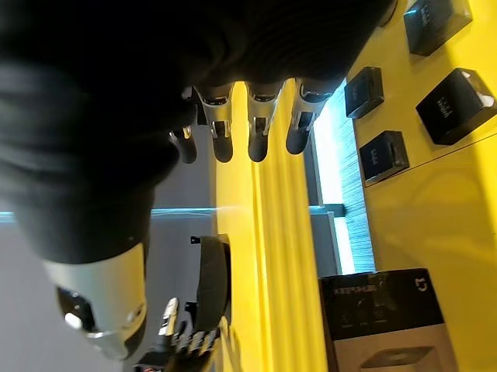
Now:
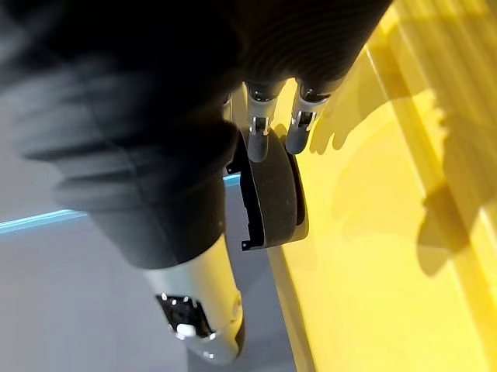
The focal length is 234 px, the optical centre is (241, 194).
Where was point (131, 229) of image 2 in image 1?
on the gripper
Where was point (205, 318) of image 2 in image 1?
on the gripper
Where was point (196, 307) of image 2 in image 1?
on the gripper
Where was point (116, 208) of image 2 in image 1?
on the gripper
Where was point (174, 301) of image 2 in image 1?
on the gripper
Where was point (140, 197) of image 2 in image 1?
on the gripper
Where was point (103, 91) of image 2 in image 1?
on the gripper
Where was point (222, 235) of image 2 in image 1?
on the gripper
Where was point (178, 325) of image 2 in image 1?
on the gripper
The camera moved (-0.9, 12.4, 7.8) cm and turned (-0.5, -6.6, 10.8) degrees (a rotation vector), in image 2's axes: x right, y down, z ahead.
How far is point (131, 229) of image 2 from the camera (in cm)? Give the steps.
Match in image 1: it moves with the camera, so can't triangulate
Depth by eye ≈ 7.2 cm
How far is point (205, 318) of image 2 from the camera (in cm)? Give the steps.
Match in image 1: it moves with the camera, so can't triangulate
Depth by eye ≈ 10.9 cm
